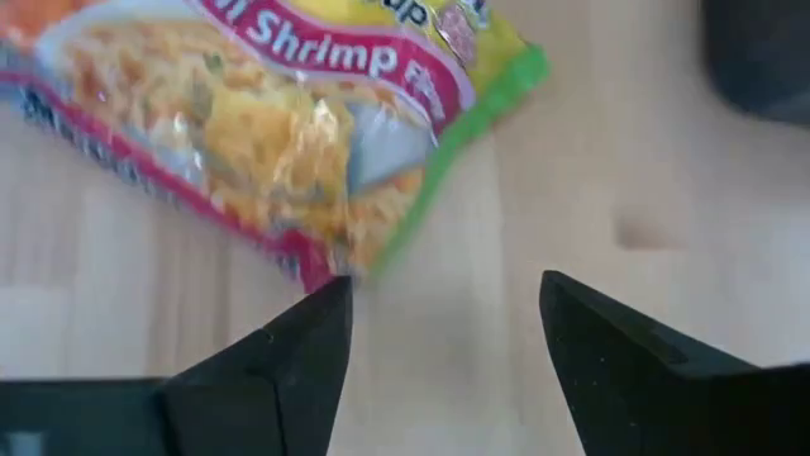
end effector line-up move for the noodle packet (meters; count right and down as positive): -0.045, -0.046
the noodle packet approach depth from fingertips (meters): 0.029
